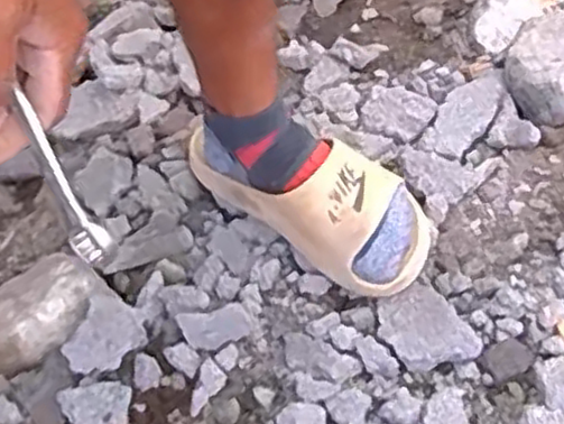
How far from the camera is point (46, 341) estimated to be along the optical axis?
771 millimetres

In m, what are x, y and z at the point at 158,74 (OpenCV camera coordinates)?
(-0.144, -0.165, 0.959)

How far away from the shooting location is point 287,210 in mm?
743

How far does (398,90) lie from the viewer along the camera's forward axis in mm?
868

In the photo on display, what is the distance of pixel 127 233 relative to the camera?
81.9 cm

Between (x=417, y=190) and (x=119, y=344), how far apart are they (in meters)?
0.31

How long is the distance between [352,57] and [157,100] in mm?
230

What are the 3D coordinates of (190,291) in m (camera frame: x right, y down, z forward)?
(-0.080, 0.069, 0.756)

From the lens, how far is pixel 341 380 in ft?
2.26

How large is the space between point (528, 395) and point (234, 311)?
267 millimetres

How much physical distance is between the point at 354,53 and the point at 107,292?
0.37m

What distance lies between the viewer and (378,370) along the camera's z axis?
0.69 metres

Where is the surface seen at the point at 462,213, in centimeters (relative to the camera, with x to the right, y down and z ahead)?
(18.0, 0.2, 78.2)

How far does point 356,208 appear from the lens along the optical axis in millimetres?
725

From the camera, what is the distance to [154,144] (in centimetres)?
89.7

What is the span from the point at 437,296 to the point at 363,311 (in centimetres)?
6.8

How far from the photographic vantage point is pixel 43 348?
77.3 cm

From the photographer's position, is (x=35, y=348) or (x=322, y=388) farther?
(x=35, y=348)

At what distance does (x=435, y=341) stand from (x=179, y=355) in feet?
0.74
